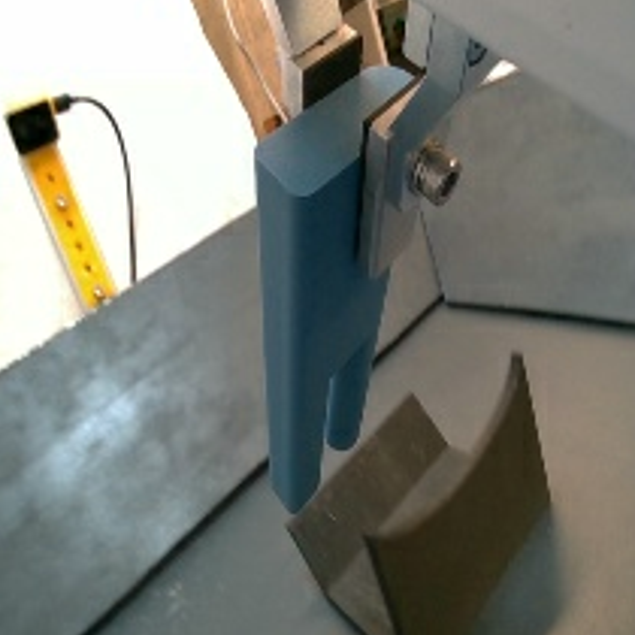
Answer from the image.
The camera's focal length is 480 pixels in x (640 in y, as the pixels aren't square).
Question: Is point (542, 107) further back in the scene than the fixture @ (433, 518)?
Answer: yes

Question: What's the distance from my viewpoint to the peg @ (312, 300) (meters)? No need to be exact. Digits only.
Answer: 0.14

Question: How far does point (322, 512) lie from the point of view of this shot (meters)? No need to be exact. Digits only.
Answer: 0.31

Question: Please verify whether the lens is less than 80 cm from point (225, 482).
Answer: yes

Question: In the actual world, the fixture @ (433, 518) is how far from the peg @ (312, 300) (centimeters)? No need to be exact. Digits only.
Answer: 13

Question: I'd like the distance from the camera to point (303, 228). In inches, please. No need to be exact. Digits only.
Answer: 5

